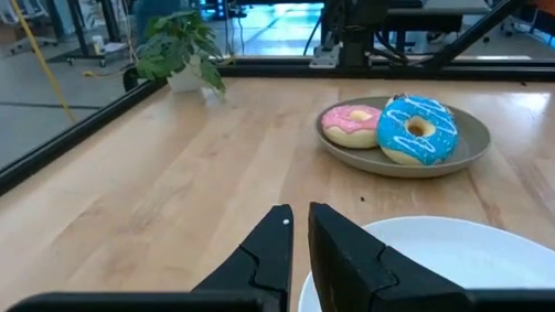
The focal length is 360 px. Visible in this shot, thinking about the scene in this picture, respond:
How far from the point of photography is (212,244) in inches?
12.08

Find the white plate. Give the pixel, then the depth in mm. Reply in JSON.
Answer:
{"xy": [459, 262], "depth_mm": 270}

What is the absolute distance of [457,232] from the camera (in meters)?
0.283

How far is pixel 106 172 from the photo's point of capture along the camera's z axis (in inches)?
16.37

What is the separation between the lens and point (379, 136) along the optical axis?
0.397 metres

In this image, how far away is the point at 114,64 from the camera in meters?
3.518

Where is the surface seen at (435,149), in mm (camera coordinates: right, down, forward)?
(161, -7, 372)

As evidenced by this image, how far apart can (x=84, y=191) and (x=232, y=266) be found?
0.377 m

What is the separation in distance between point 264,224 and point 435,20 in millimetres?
1029

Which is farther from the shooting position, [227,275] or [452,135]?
[452,135]

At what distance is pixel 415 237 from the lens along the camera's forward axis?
0.287 metres

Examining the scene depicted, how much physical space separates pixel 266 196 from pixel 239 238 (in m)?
0.063

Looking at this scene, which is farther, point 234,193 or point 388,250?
point 234,193

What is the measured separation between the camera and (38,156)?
0.429m

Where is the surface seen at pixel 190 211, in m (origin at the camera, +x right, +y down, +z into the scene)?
(-0.086, 0.054, 0.347)

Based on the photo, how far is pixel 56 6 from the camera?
362.5cm

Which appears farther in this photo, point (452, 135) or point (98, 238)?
point (452, 135)

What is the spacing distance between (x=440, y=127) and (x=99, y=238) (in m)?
0.357
